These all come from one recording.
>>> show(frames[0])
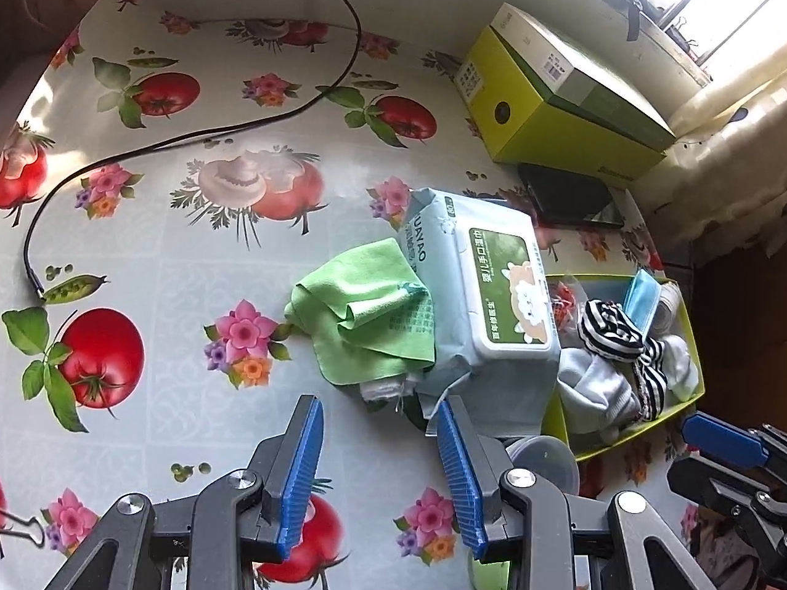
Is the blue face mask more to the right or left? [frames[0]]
right
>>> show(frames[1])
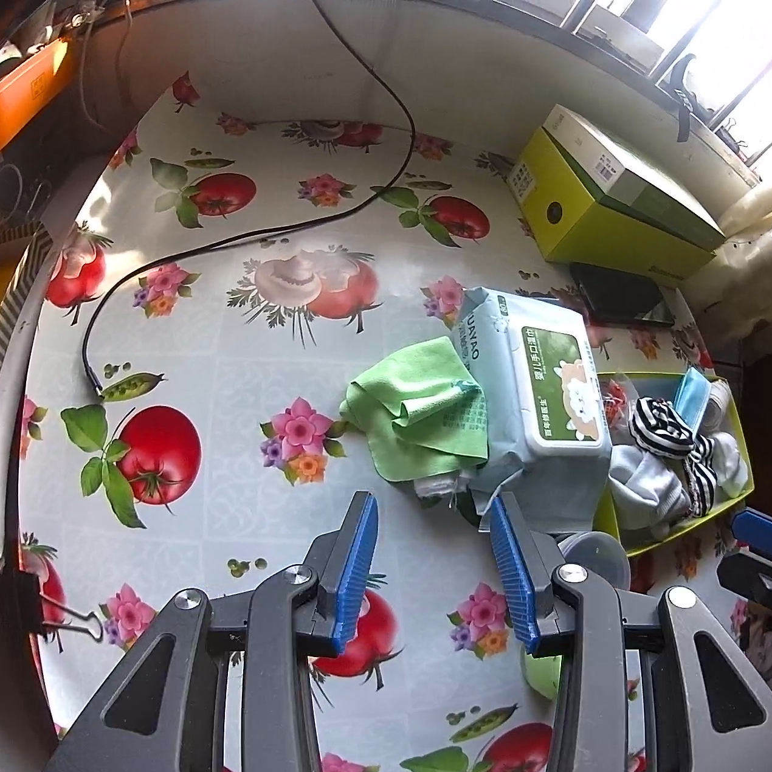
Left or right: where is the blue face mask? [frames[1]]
right
